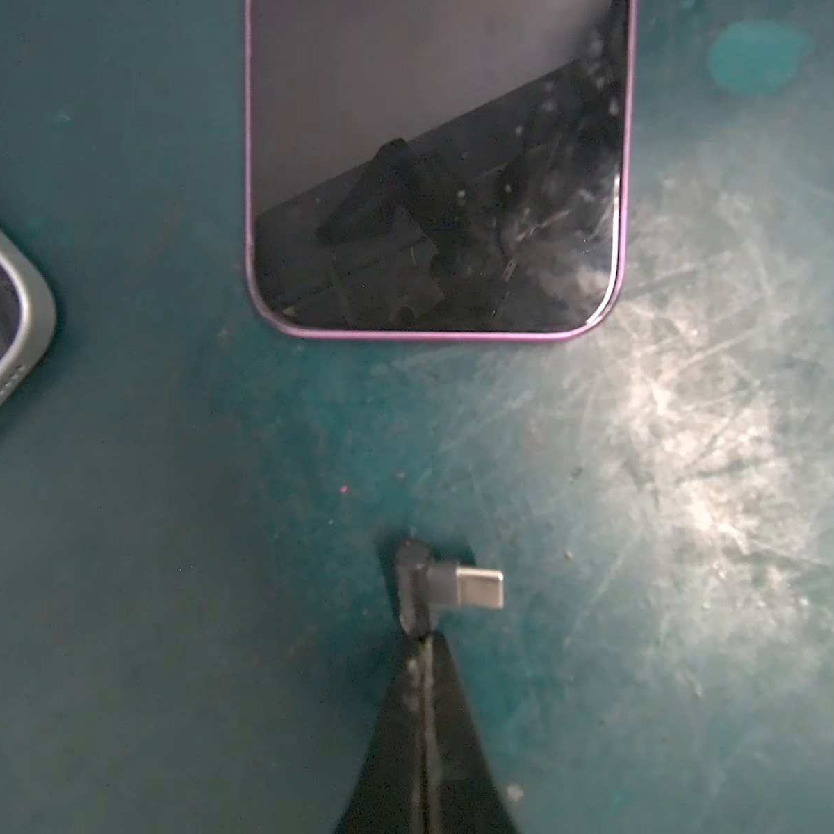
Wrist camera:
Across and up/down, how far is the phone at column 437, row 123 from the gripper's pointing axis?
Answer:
right by 0.3 centimeters; up by 9.2 centimeters
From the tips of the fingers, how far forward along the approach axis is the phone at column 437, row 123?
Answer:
3.7 centimeters
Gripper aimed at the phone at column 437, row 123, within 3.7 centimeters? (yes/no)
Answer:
no
